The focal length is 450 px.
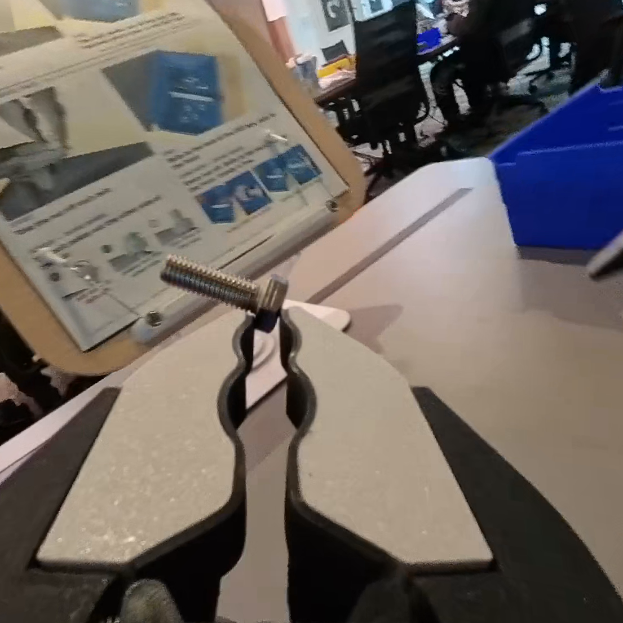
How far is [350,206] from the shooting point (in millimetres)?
448

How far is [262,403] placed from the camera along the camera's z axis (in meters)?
0.418

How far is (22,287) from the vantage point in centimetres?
30.5

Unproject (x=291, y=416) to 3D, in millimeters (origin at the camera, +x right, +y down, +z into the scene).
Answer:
(-6, 25, 106)

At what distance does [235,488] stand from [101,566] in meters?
0.022

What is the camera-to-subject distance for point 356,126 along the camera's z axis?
10.210 feet

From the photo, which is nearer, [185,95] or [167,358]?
[167,358]

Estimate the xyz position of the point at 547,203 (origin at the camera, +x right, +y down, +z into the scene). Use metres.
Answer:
(0.221, -0.101, 0.466)

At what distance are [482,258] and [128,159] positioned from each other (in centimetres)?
37.5

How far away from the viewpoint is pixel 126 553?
0.059 meters

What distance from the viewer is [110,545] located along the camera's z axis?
0.196 feet

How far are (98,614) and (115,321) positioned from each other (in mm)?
296

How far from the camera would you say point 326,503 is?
2.73 inches

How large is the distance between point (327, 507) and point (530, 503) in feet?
0.105

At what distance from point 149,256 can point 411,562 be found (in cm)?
32.8

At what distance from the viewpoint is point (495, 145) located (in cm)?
344.0

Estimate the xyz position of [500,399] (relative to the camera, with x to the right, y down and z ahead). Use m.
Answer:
(0.133, 0.064, 0.335)

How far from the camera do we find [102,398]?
0.087 m

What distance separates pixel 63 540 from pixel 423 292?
471mm
